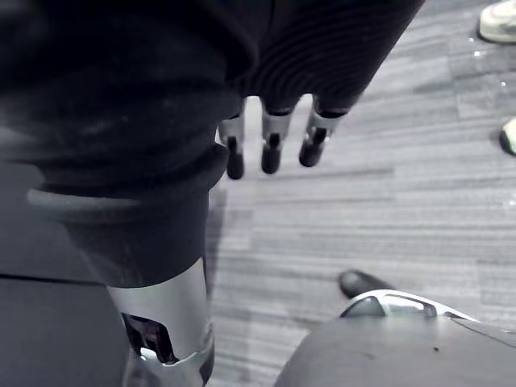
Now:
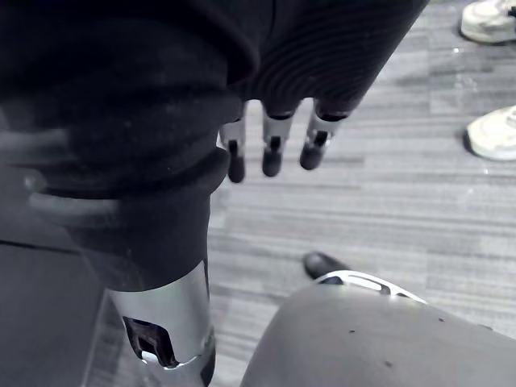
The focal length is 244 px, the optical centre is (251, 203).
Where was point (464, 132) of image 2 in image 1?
[501, 133]
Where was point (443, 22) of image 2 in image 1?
[460, 27]
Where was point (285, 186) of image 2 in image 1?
[311, 202]
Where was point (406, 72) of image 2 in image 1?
[428, 78]
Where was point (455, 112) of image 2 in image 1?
[486, 114]
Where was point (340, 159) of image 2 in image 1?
[368, 170]
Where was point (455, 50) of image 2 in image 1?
[477, 53]
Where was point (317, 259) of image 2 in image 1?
[354, 277]
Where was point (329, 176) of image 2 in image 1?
[357, 189]
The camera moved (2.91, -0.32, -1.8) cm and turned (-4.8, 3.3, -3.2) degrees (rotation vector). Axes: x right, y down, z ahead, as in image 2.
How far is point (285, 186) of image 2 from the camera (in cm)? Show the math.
Same point in image 1: (311, 202)
Lens distortion: small
Without the rotation = (311, 202) rotated by (4.8, -3.3, 3.2) degrees = (297, 185)
Parallax in x = 297 - 285 = 12 px
Pixels from centre = 297 - 251 = 46 px
Depth = (focal length * move right - pixels from centre * move ahead) / parallax = (244 * 2.91 - 46 * (-1.8)) / 12 = (710.04 - (-82.8)) / 12 = 792.84 / 12 = 66.1 cm
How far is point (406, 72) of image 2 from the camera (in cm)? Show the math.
Same point in image 1: (428, 78)
Lens distortion: small
Without the rotation = (428, 78) rotated by (4.8, -3.3, 3.2) degrees = (422, 67)
Parallax in x = 422 - 406 = 16 px
Pixels from centre = 422 - 251 = 171 px
Depth = (focal length * move right - pixels from centre * move ahead) / parallax = (244 * 2.91 - 171 * (-1.8)) / 16 = (710.04 - (-307.8)) / 16 = 1017.84 / 16 = 63.6 cm
